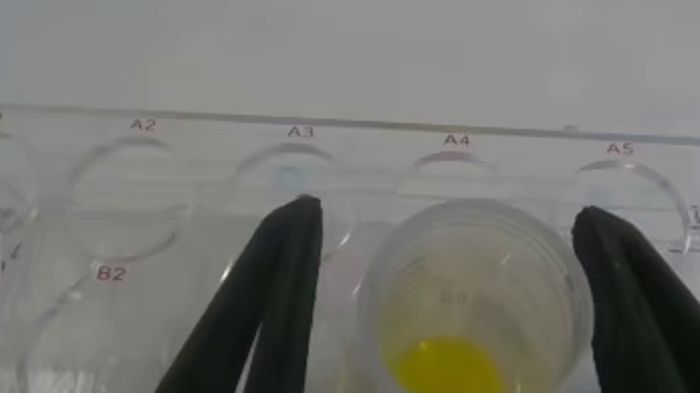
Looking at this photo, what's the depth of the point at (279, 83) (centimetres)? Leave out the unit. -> 24.7
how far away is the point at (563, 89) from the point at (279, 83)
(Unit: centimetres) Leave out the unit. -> 10.4
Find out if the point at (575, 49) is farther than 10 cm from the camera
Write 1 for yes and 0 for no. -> 1
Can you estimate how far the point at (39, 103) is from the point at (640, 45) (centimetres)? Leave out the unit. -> 22.4
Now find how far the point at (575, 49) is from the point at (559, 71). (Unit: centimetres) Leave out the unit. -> 1.2
